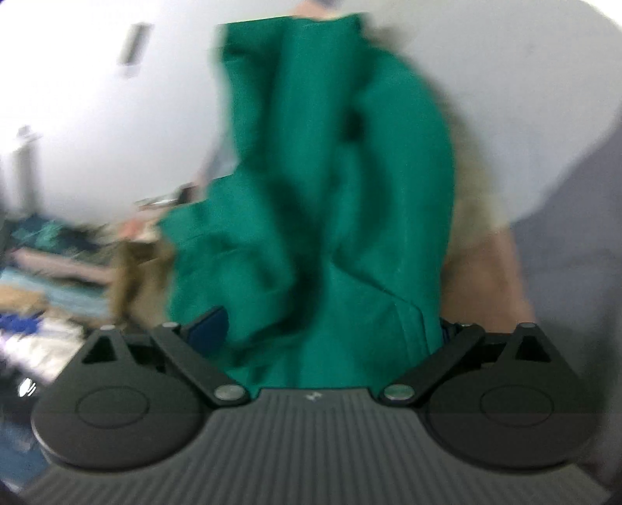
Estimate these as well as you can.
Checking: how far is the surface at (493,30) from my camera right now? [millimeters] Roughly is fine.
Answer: Around 153 millimeters.
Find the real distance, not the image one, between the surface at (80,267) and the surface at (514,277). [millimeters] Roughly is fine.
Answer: Around 2130 millimeters.
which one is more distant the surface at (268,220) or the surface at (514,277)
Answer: The surface at (268,220).
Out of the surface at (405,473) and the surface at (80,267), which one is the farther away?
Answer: The surface at (80,267).
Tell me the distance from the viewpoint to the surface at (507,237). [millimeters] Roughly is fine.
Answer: Around 162 millimeters.
